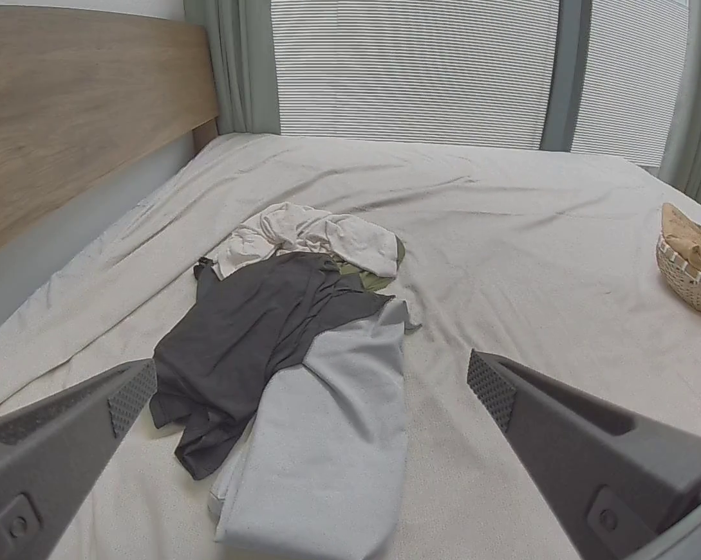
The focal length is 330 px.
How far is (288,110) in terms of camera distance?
1.330 m

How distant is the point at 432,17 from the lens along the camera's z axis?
111.7 centimetres

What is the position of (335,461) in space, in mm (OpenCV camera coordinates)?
(-10, 178, 317)

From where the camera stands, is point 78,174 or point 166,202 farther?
point 166,202

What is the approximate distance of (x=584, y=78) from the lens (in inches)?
46.81

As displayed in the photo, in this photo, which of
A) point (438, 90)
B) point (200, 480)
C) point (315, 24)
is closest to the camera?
point (200, 480)

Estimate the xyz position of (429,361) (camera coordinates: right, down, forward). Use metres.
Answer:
(0.106, 0.110, 0.455)

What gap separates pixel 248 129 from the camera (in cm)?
127.2

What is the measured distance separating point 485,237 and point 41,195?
88.8 centimetres

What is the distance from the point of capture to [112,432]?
70mm

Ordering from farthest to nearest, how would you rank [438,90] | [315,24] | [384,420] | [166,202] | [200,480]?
[438,90]
[315,24]
[166,202]
[384,420]
[200,480]

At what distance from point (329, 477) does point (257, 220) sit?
43.5 cm

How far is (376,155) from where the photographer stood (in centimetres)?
112.3

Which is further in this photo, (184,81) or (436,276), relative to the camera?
(184,81)

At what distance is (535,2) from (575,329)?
1.477m

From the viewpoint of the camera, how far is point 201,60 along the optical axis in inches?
39.18

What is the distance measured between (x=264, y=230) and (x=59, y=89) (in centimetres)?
50.2

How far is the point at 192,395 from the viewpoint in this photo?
0.324 metres

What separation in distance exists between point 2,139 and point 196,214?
42.8 cm

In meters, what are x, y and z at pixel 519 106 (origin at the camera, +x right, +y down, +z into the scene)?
(0.826, -0.769, 1.357)

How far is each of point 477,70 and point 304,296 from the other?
4.532ft

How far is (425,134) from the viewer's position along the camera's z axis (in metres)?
1.417
